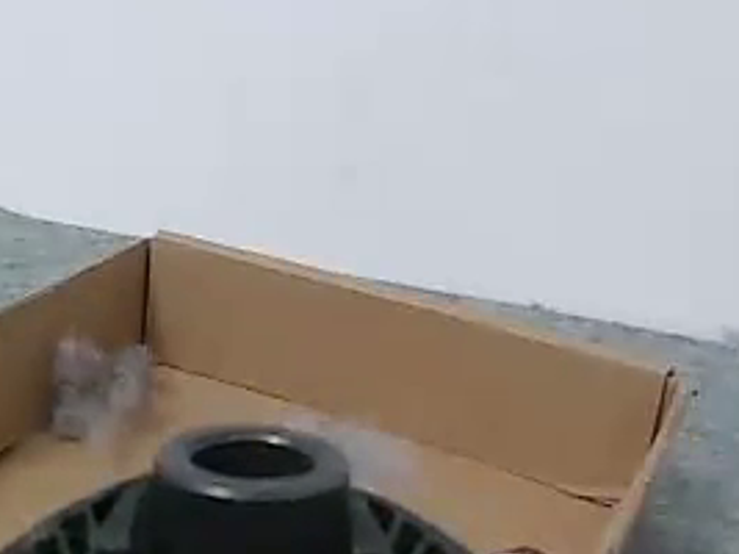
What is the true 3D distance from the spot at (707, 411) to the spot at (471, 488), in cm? The actual distance between the spot at (707, 411) and the spot at (471, 488) is close to 9.6 cm.
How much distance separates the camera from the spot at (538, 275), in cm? Seen from the camera, the spot at (538, 275) lies at a depth of 44.8 cm.
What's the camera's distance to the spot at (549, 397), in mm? The spot at (549, 397) appears at a camera distance of 324 mm.
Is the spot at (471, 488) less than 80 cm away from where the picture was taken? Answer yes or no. Yes
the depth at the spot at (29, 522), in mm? Measured from the camera, the spot at (29, 522) is 293 mm away.
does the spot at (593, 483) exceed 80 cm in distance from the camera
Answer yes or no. No
